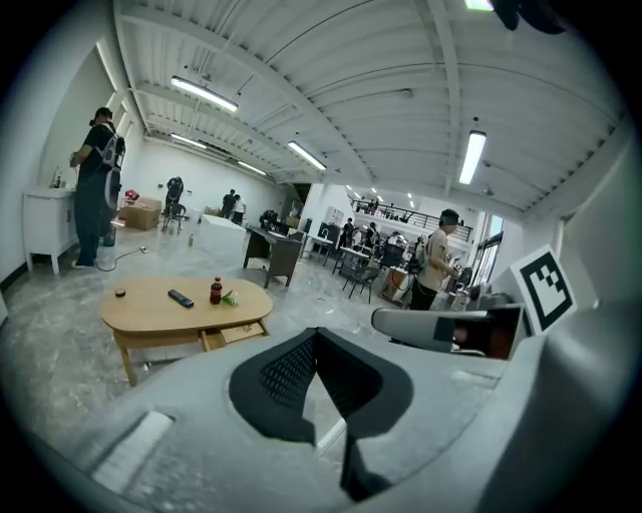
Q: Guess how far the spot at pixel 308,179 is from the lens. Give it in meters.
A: About 5.163 meters from the camera.
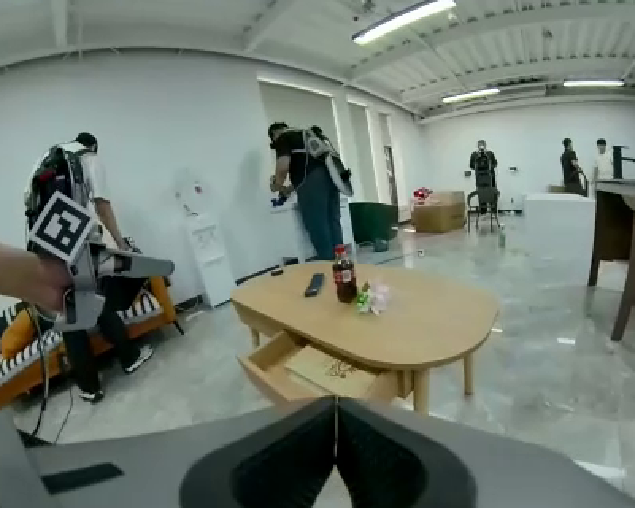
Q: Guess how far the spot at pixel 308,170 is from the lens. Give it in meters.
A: About 2.264 meters from the camera.
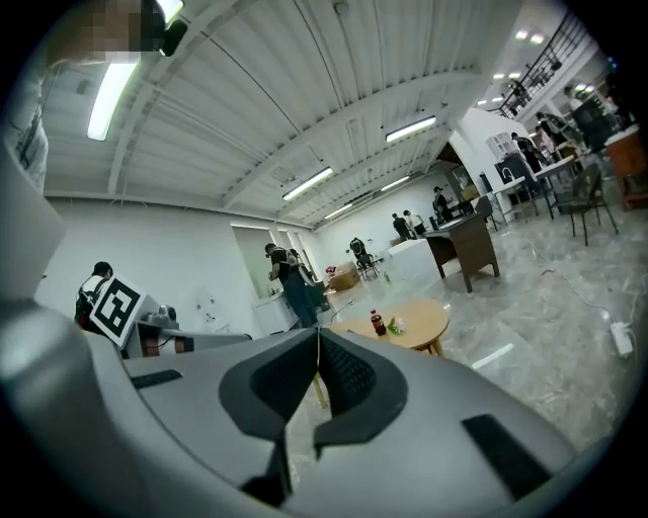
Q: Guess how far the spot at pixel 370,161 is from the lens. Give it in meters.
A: About 3.470 meters from the camera.
